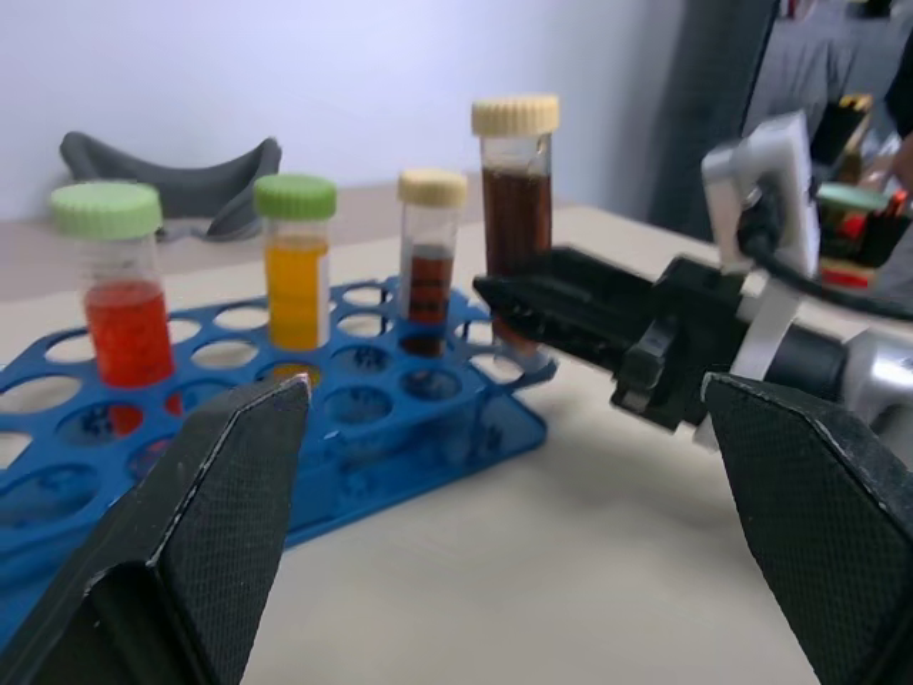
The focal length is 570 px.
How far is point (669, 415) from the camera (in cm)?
22.9
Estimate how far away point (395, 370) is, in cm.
25.9
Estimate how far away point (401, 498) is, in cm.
24.1
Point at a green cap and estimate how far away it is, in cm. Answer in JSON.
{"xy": [283, 196], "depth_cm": 23.2}
